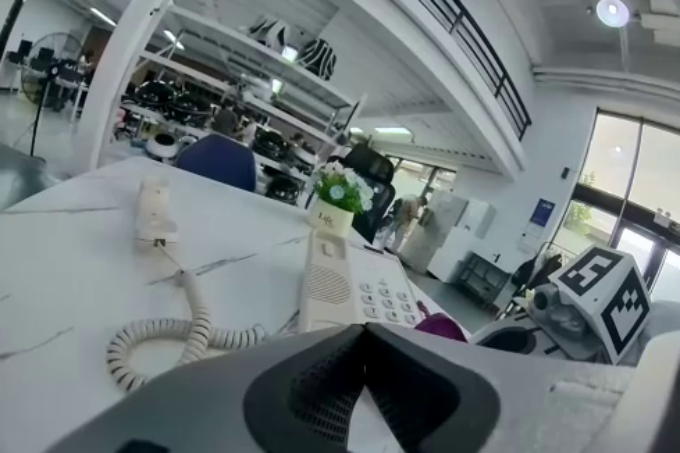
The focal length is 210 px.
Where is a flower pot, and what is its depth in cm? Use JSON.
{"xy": [328, 218], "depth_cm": 54.7}
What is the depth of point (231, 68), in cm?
447.4
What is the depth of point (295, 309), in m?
0.230
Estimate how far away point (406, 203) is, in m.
4.329
